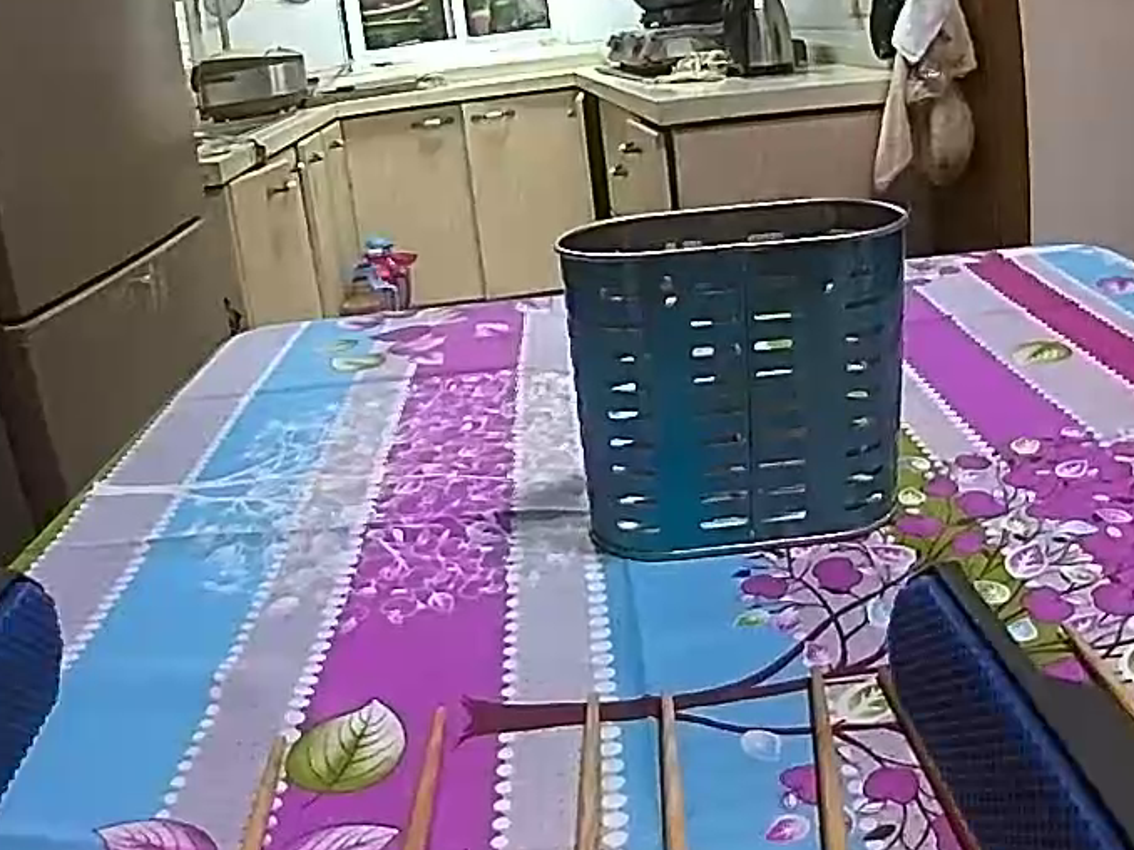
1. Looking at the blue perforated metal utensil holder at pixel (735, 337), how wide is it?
14.4 cm
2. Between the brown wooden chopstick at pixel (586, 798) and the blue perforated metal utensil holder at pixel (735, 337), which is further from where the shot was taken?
The blue perforated metal utensil holder
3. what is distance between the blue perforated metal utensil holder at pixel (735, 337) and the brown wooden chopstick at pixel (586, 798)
19.8 cm
